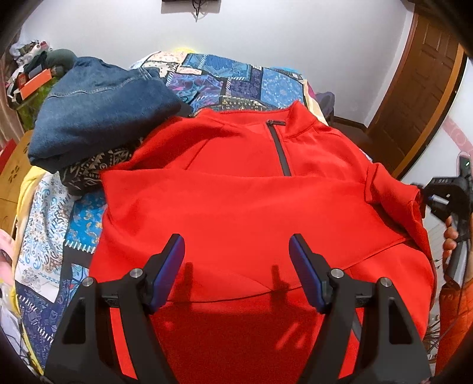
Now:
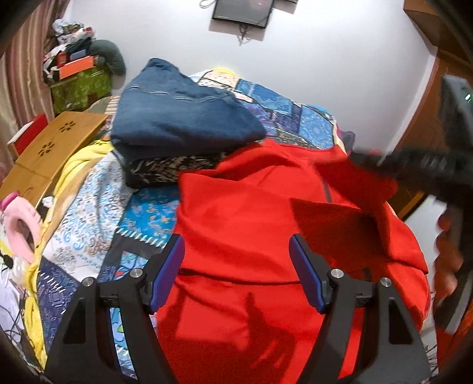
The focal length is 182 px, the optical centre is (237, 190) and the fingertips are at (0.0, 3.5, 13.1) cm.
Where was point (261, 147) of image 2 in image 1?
[180, 121]
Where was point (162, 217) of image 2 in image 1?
[97, 223]
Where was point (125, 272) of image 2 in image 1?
[74, 285]
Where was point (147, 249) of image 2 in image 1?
[89, 259]
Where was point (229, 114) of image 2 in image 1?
[142, 92]
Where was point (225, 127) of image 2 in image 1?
[131, 108]
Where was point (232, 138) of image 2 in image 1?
[135, 119]
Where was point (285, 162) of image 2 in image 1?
[219, 133]
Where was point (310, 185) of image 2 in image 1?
[258, 156]
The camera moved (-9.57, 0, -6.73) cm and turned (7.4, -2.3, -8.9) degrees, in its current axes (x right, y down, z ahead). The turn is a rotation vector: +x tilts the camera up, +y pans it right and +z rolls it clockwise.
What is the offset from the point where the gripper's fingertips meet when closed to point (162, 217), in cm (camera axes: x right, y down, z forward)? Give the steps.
Match in image 1: (97, 223)
Lens distortion: too large to triangulate
Depth by eye ≈ 29.8 cm
Right of the camera ≈ -13.2 cm
Down from the camera ≈ 4.7 cm
Offset = (right, down, depth) - fingertips = (-13.2, 4.7, 29.8) - (0.0, 3.5, 13.1) = (-13.2, 1.2, 16.7) cm
Between the fingers? no
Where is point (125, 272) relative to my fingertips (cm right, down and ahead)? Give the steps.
Match in image 1: (74, 285)
Lens distortion: too large to triangulate
Depth by eye ≈ 23.0 cm
Right of the camera ≈ -18.0 cm
Down from the camera ≈ 13.2 cm
Offset = (right, down, depth) - fingertips = (-18.0, 13.2, 23.0) - (0.0, 3.5, 13.1) = (-18.0, 9.7, 9.9) cm
Between the fingers? no
